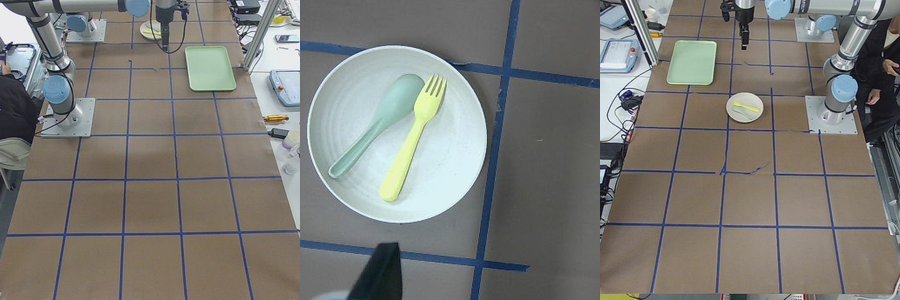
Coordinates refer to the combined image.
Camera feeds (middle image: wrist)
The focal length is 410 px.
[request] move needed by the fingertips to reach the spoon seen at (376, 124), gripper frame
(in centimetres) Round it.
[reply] left 15, up 1, forward 30
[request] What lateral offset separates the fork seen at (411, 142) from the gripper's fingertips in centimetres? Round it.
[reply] left 11
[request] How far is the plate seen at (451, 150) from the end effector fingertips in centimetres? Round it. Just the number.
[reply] 32
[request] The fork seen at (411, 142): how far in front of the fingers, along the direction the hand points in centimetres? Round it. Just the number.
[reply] 30
